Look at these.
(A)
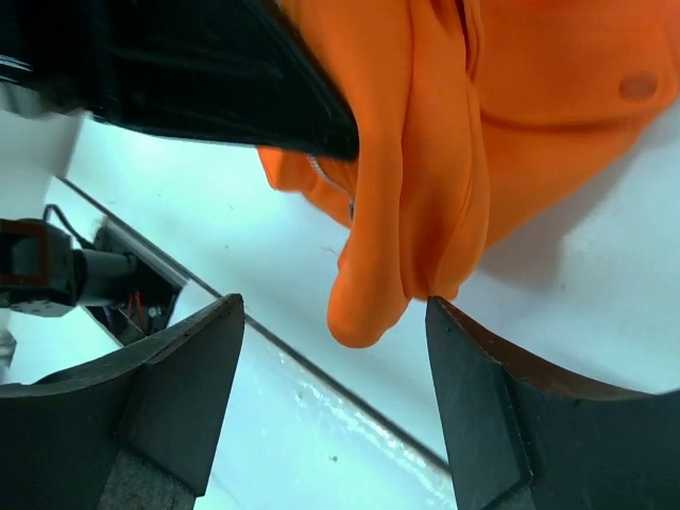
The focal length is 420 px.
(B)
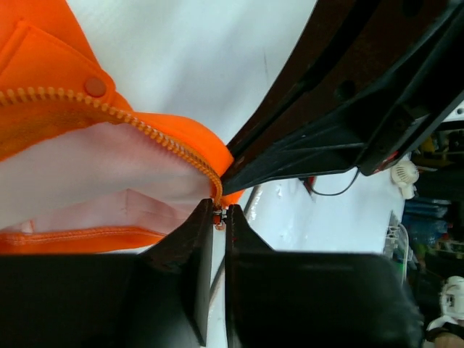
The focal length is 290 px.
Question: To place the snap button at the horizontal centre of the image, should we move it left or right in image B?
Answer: right

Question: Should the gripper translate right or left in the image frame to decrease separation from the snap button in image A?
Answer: right

